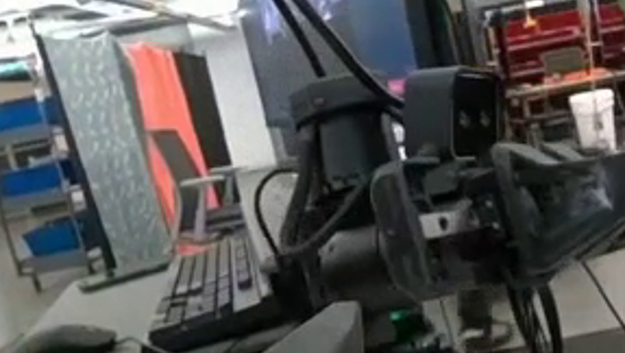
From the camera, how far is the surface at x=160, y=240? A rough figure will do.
Approx. 421 centimetres

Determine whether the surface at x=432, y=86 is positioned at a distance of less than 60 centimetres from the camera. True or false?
True

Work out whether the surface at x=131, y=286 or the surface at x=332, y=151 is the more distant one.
The surface at x=131, y=286

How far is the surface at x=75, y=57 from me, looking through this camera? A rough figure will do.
Approx. 411 centimetres

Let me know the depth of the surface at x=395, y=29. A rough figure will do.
Approx. 78 centimetres

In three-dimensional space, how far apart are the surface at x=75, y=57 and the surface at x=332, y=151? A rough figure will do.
Approx. 397 centimetres

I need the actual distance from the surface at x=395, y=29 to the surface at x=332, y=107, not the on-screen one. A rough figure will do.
Approx. 41 centimetres

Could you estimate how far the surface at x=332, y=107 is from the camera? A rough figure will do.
Approx. 40 centimetres

